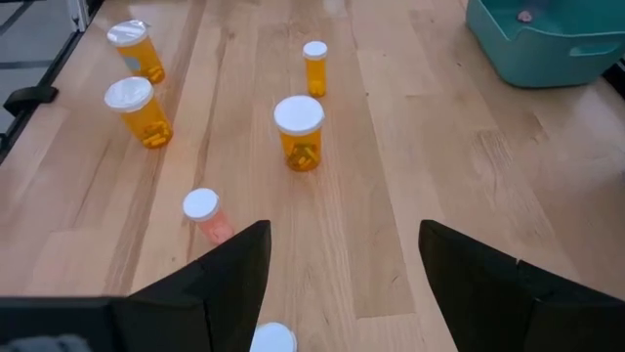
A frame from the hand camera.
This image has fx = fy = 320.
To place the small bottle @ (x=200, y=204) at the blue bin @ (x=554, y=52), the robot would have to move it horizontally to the right in the image.
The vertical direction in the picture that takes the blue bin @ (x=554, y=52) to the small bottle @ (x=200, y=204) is down.
